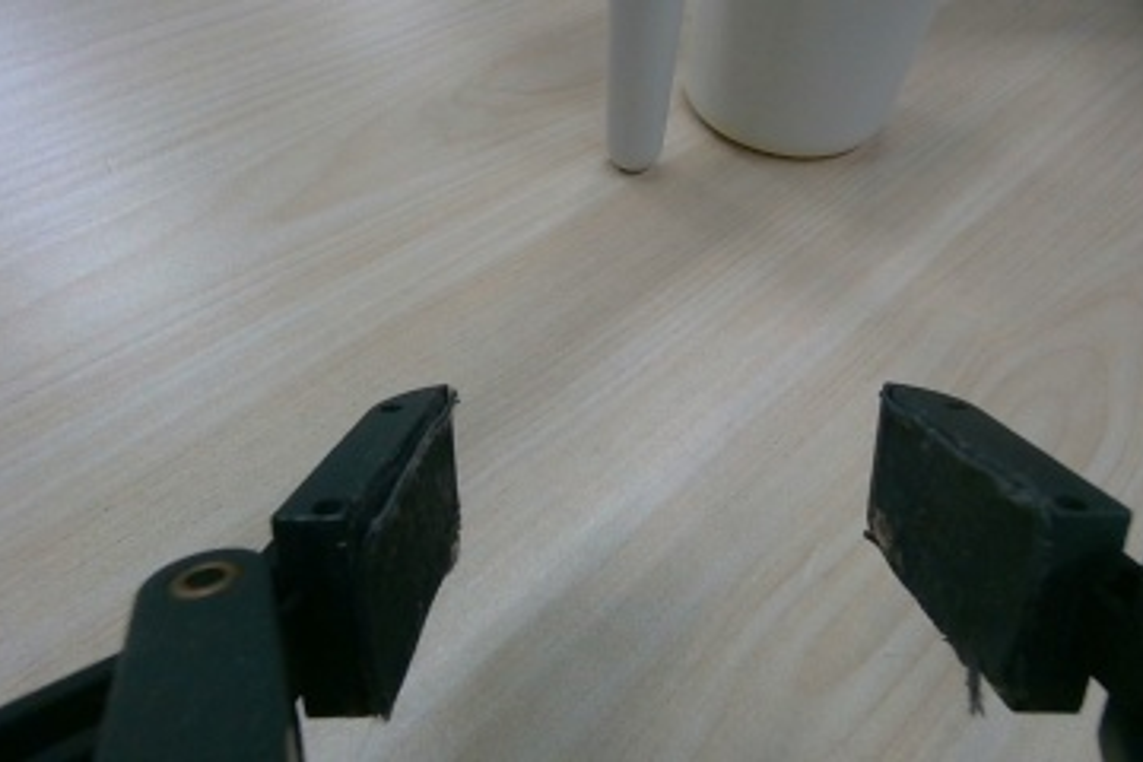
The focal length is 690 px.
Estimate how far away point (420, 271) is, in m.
0.18
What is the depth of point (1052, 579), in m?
0.07
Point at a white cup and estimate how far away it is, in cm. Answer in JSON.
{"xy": [798, 61], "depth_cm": 19.5}
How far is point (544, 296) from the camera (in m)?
0.18
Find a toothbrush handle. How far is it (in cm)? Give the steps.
Position in the image: (630, 87)
Endpoints: (607, 83), (671, 86)
Apparent span = √((671 − 607)² + (86 − 83)²) = 64 px
True span ≈ 1.8 cm
Depth = focal length × true span / apparent span = 690 × 1.8 / 64 = 19.4 cm
